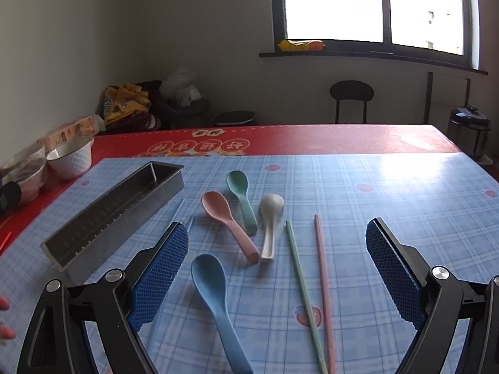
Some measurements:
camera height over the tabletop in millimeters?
Around 225 mm

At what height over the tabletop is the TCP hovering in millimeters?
Around 135 mm

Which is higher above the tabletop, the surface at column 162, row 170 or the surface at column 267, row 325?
The surface at column 162, row 170

